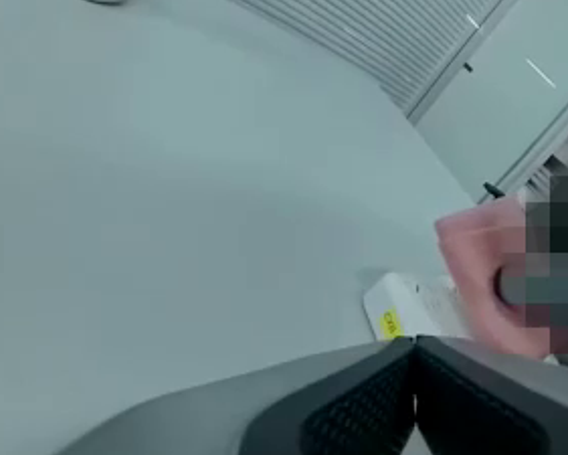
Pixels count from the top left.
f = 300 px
Prompt: Could you check if the spot at (x=275, y=385) is closer to the camera than 18 centimetres? (yes/no)
Response: Yes.

Prompt: Based on this photo, what's the distance between the spot at (x=279, y=33) and the spot at (x=480, y=102) in centimeters? Round it. Say it as you would aloud.
Response: One hundred eight centimetres.

Prompt: Estimate the distance between the camera and the spot at (x=480, y=102). In centimeters, please. Round it. Say it as you would aloud.
Response: One hundred eighteen centimetres.

Prompt: quick q: the spot at (x=247, y=221) farther from cam than the spot at (x=441, y=37)? (yes/no)
Response: No.

Prompt: Please identify which of the spot at (x=279, y=33) and the spot at (x=480, y=298) is nearest the camera.
Response: The spot at (x=480, y=298).

Prompt: camera to the spot at (x=265, y=79) distance pls
In centimeters, please. Round it. Say it as you would aloud.
Response: Forty-two centimetres.

